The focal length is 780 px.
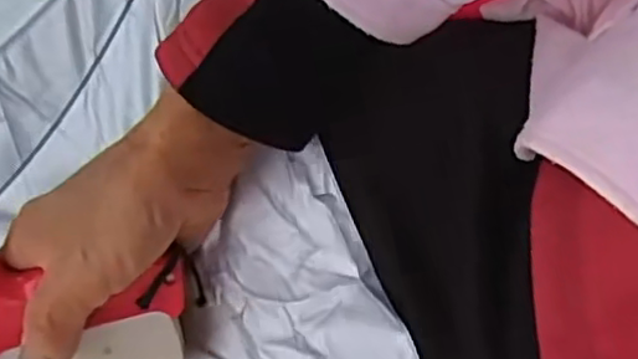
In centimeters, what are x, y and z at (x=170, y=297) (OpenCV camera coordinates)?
(-6.7, 5.2, 36.8)

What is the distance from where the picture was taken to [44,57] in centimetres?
39.8

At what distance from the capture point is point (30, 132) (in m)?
0.41

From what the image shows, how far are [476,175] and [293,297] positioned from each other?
0.343 feet

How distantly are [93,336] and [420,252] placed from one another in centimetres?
15.3

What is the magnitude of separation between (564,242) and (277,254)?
0.15 metres

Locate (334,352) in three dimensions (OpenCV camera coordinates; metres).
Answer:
(0.008, 0.079, 0.375)

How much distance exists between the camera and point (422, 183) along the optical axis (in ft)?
1.20

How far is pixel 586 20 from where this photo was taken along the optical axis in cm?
37.4

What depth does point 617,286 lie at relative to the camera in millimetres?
257

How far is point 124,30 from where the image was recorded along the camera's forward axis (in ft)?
1.29

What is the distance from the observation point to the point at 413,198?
0.37m

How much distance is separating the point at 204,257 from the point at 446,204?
12.2 cm

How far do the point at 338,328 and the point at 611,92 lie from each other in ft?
0.56

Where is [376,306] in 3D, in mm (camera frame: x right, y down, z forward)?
(27, 58, 368)

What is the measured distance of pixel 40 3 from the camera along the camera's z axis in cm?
38.9

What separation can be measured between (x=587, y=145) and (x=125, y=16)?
23.9cm

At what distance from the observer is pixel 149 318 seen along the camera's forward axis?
1.220ft
